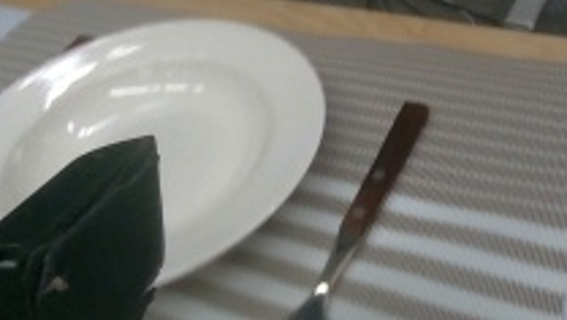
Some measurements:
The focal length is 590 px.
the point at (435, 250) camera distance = 27.9 cm.
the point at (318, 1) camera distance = 163.9 cm.
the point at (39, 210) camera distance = 7.4 cm.
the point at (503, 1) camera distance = 147.5 cm.
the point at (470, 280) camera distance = 26.5 cm.
